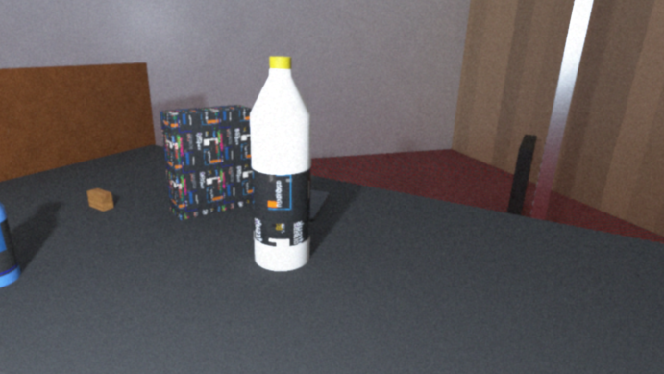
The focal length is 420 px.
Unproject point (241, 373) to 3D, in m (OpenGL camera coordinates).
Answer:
(-0.096, -0.197, -0.443)

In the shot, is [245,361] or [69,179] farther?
[69,179]

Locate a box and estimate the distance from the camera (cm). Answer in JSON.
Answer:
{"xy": [208, 159], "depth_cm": 79.9}

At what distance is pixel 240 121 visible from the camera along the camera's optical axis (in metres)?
0.82

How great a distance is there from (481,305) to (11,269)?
65.6 cm

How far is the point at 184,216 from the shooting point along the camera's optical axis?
2.633ft

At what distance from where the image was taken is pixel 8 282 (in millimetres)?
581

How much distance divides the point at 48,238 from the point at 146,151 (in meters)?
0.58

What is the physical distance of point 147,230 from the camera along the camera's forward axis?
0.76 m

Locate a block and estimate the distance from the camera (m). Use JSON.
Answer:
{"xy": [100, 199], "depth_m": 0.823}

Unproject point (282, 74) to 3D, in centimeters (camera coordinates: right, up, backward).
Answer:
(-6.7, 15.4, -57.0)

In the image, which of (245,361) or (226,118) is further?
(226,118)

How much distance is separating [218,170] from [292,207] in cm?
27.4

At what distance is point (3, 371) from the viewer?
43.4 centimetres

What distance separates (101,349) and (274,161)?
1.000 ft

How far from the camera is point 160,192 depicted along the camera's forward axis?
935mm

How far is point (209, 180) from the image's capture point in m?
0.81

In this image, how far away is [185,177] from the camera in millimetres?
782
